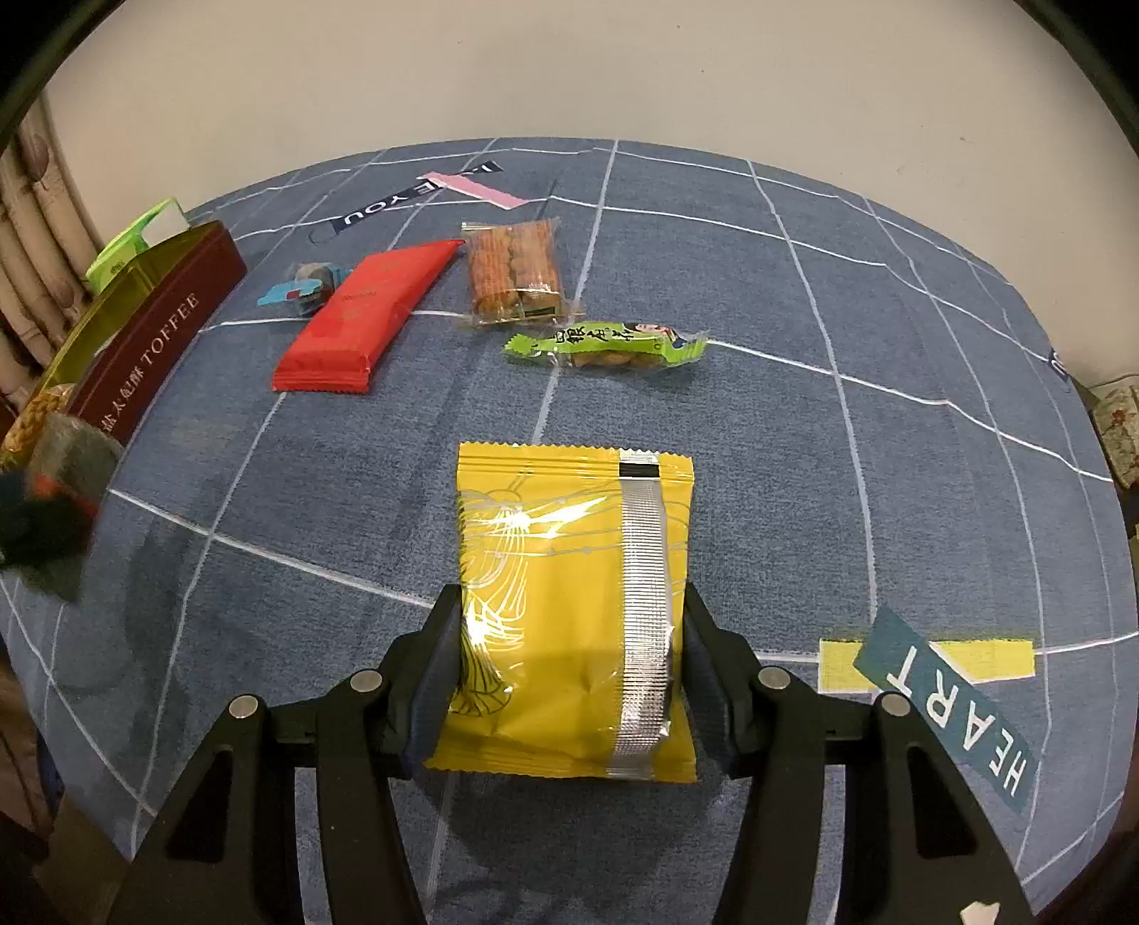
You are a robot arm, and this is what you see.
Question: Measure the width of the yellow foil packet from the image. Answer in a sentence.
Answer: It's about 55 mm across.

